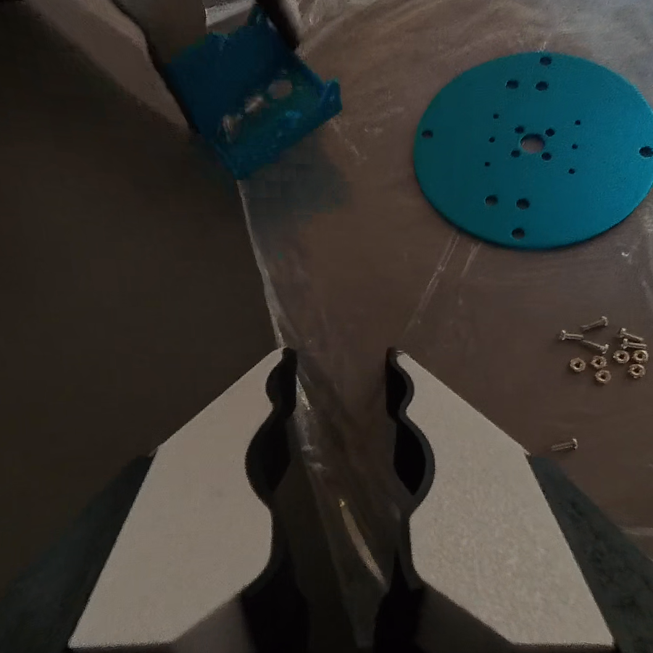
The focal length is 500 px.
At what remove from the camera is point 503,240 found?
0.543 ft

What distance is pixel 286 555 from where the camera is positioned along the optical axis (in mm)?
132

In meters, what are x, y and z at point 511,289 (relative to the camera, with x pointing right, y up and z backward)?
(0.059, 0.010, -0.159)

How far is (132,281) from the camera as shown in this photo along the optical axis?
0.18 meters

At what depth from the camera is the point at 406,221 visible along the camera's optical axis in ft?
0.58

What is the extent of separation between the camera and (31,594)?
6.6 cm

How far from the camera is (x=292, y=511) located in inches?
5.52

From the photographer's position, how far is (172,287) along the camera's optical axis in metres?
0.18

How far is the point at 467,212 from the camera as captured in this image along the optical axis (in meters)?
0.17

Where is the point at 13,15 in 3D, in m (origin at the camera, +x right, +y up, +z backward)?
(-0.138, 0.133, -0.253)

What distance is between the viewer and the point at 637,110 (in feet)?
0.58
